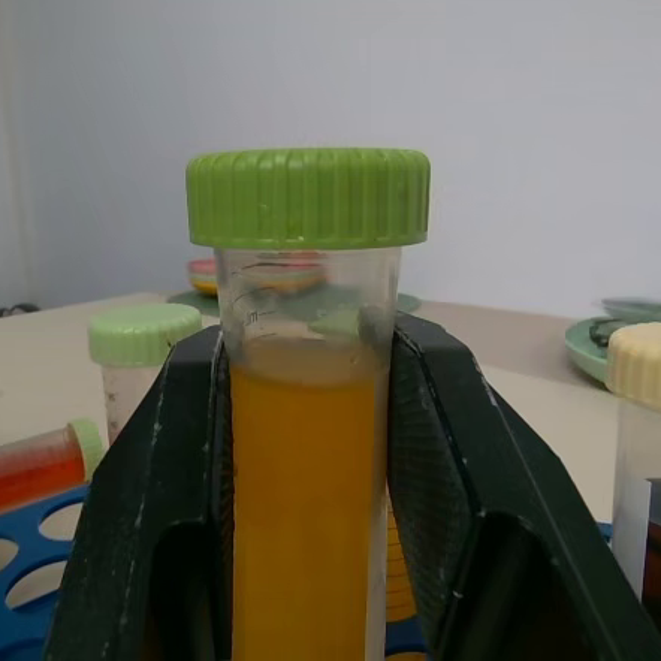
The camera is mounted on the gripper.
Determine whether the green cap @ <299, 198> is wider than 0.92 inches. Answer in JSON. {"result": false}
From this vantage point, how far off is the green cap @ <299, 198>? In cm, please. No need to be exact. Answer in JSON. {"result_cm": 7}
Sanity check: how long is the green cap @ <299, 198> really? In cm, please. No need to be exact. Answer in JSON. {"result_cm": 3}
